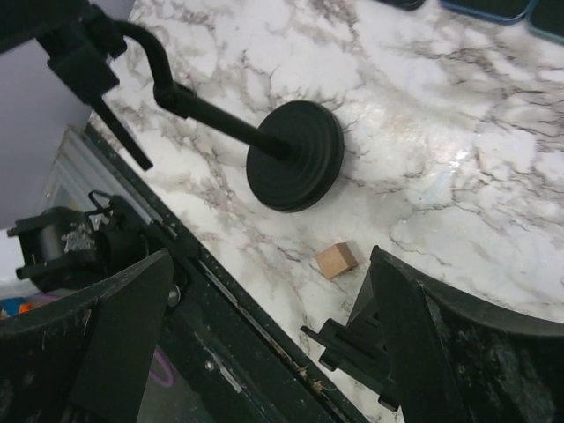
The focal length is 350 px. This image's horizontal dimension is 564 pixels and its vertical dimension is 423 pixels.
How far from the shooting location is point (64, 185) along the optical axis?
60.3 centimetres

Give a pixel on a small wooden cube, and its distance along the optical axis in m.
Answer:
(337,259), 0.308 m

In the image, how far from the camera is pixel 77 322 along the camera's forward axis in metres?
0.082

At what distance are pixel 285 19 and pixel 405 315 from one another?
0.363m

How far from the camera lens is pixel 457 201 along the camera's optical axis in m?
0.281

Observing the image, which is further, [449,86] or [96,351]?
[449,86]

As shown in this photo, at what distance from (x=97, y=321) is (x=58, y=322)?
13 mm

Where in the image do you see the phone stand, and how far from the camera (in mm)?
(294, 157), 338 mm

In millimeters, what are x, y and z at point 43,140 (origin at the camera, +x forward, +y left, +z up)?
(588, 414, 125)

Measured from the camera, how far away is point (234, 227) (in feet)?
1.322

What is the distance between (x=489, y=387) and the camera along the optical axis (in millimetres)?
63

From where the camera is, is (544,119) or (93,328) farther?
(544,119)

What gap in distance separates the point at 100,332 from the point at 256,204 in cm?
30.0

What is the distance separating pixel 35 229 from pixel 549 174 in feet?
1.536

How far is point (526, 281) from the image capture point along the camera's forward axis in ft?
0.838

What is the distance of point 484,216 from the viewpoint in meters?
0.271

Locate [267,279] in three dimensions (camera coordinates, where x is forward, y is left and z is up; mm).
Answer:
(377, 18, -72)

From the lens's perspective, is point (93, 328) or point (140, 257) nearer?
point (93, 328)

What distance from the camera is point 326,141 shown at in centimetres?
32.1
